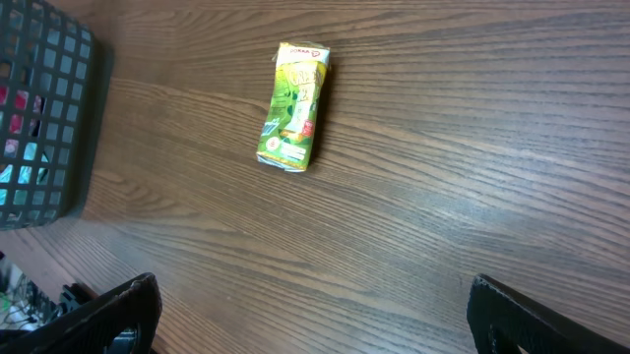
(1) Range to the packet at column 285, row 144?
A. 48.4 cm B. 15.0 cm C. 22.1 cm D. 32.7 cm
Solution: D
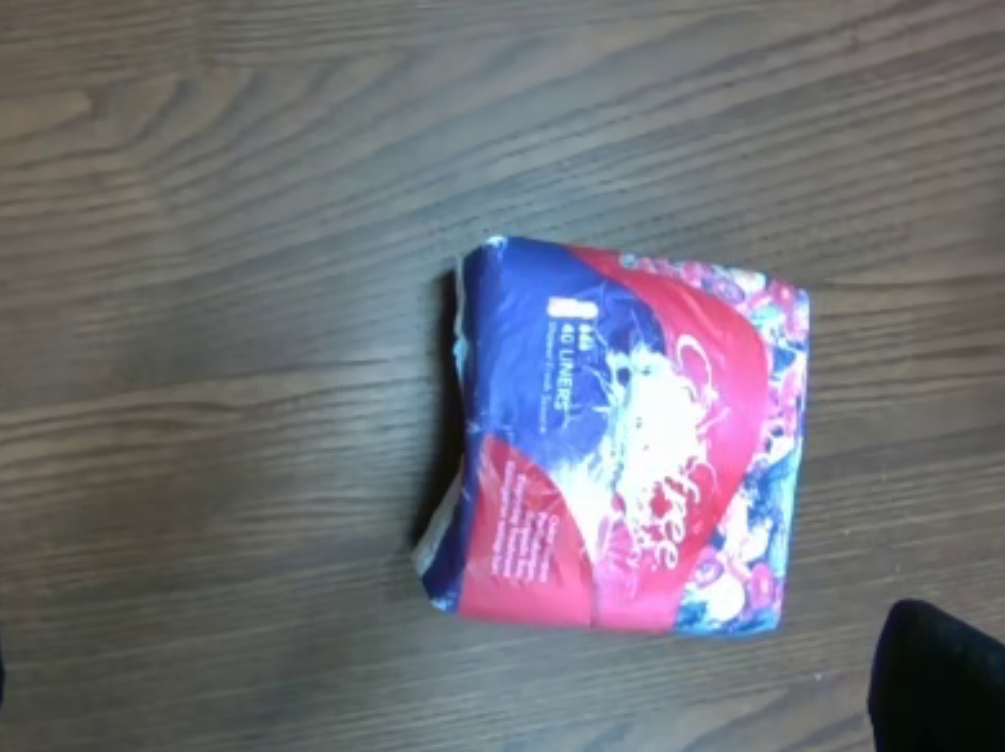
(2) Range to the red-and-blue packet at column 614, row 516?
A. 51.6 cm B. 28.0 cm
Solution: B
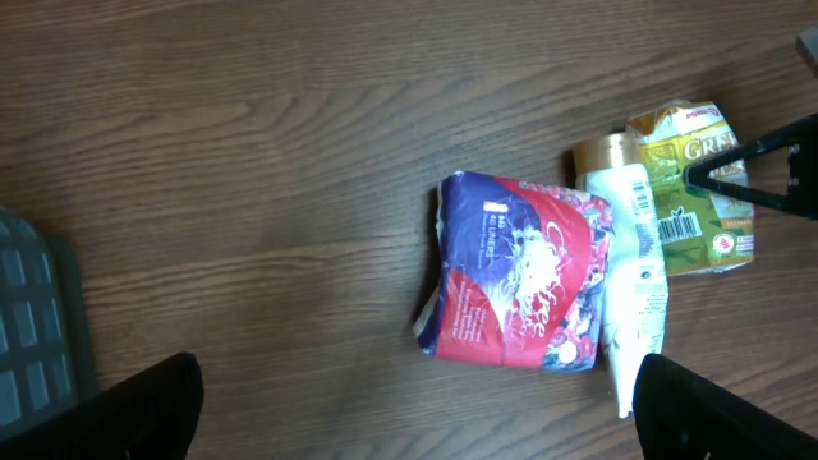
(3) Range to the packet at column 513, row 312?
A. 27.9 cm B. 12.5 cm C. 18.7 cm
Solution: A
